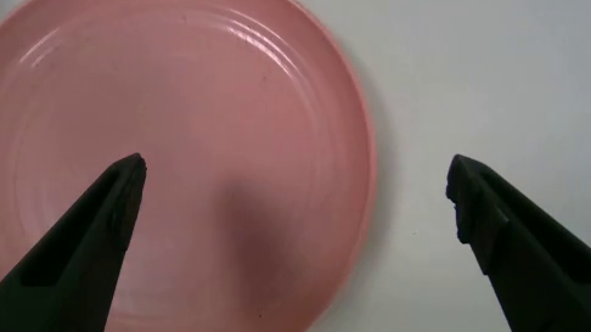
Check: the point at [345, 307] nearer than 0.1 meters to camera? No
What's the camera's distance to the point at [347, 65], in metres? Approx. 0.151 meters
Please report the distance between the lens and the point at [316, 299]. [metres] Approx. 0.140 meters
